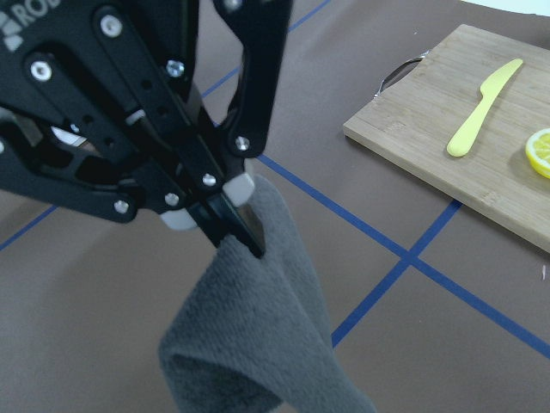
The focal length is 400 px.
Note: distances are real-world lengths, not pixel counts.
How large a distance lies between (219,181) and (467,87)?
1.388 ft

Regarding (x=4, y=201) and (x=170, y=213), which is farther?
(x=4, y=201)

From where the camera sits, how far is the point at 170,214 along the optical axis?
6.53 inches

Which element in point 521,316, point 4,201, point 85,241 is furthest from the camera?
point 4,201

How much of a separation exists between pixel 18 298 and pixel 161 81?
45.6 cm

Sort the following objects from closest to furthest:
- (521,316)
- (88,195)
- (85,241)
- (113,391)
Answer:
(88,195), (521,316), (113,391), (85,241)

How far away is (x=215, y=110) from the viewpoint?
1.929ft

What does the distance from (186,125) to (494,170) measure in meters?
0.360

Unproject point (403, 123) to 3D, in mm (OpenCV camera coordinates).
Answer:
(149, -95, 464)

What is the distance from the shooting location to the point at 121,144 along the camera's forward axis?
0.451 ft

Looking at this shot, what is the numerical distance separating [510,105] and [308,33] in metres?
0.336

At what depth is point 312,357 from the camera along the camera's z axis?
6.83 inches

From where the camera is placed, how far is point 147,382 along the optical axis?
372 millimetres

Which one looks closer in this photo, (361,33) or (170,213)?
(170,213)

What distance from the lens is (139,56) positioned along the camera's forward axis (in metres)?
0.123

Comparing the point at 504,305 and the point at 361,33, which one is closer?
the point at 504,305

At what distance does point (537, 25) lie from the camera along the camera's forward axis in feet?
1.736

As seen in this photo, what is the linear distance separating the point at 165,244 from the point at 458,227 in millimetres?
316

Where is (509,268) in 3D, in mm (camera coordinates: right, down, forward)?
(208, 56, 355)

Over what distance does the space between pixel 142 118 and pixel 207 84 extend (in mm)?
519

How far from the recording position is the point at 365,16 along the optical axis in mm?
636

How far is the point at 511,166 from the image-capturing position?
1.301 feet

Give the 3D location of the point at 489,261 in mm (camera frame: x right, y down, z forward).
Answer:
(194, 52, 362)
